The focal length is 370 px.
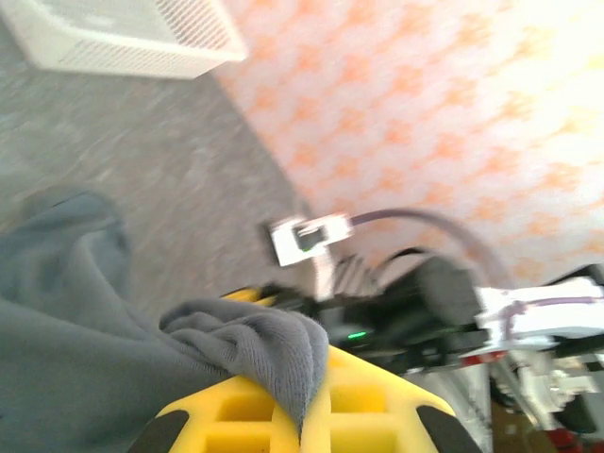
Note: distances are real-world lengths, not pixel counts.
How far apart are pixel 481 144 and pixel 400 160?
0.469 feet

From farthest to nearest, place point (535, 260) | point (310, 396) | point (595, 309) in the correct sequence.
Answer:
point (535, 260), point (595, 309), point (310, 396)

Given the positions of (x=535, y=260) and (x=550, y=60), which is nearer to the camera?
(x=550, y=60)

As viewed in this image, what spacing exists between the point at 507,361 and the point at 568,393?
19.6cm

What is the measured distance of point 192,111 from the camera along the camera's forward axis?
62.9cm

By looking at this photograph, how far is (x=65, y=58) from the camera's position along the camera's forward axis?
0.439 m

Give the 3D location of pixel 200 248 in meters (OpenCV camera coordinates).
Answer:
(-0.134, 0.029, 0.513)

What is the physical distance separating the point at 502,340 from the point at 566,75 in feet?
1.455

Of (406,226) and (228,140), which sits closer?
(228,140)

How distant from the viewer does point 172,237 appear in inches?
19.12

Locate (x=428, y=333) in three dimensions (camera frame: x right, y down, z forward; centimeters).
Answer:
(10.0, 8.1, 28.1)

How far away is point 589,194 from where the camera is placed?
619 mm

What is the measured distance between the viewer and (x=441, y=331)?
0.899 ft

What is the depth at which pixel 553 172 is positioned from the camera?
2.051 feet

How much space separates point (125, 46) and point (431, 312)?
450 mm

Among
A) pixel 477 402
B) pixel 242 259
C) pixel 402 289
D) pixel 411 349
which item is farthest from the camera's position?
pixel 477 402

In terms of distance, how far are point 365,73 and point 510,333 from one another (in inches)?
19.59

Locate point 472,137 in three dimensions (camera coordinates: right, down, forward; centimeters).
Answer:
(30.8, -15.9, 65.1)

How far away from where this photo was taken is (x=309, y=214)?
763 mm

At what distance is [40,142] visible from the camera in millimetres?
409

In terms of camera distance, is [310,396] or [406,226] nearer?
[310,396]

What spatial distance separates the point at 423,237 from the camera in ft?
2.509

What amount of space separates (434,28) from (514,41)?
12.3 cm
